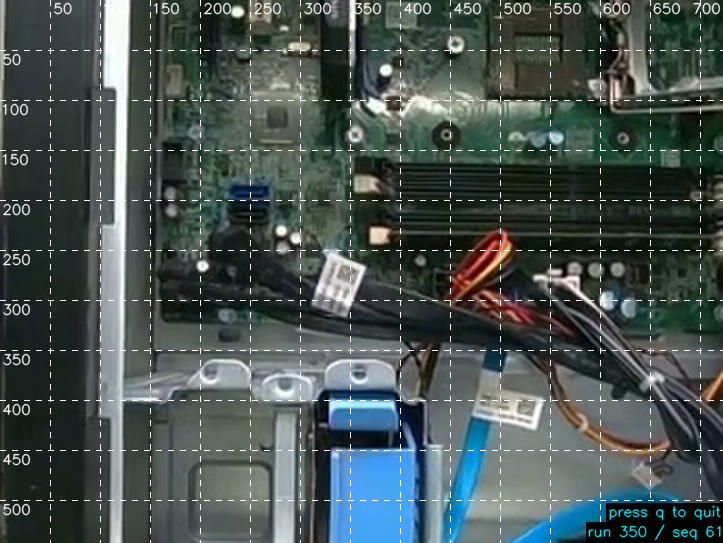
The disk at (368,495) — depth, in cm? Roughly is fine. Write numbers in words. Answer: nineteen centimetres
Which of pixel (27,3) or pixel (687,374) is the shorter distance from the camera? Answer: pixel (27,3)
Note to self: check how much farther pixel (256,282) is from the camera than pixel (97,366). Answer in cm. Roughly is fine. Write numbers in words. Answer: eleven centimetres
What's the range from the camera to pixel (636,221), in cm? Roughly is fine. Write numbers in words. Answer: thirty-four centimetres
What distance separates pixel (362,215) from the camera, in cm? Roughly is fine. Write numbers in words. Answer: thirty-four centimetres
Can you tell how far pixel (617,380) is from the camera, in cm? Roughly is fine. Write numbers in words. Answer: twenty-nine centimetres
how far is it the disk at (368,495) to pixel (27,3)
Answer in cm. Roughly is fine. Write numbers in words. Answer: fourteen centimetres
